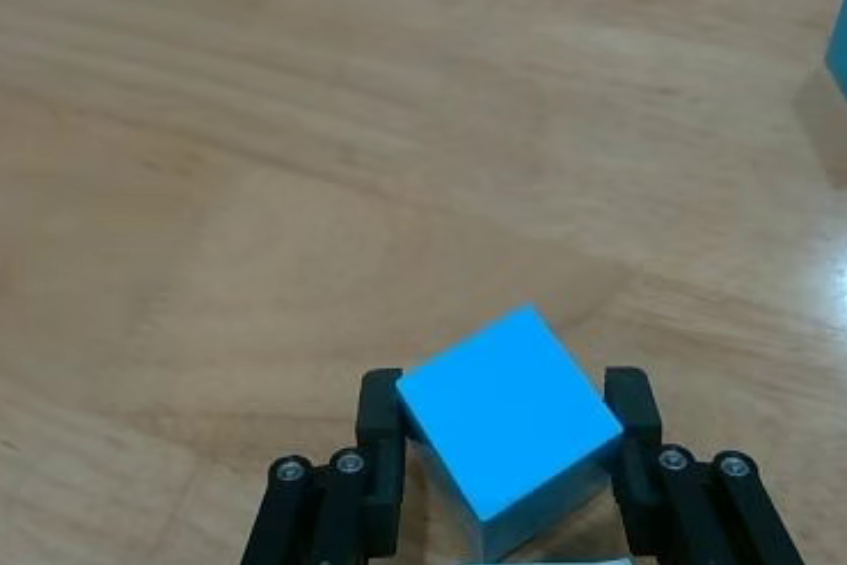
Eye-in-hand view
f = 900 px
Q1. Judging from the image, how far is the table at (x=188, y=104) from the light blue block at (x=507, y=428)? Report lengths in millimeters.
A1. around 149 mm

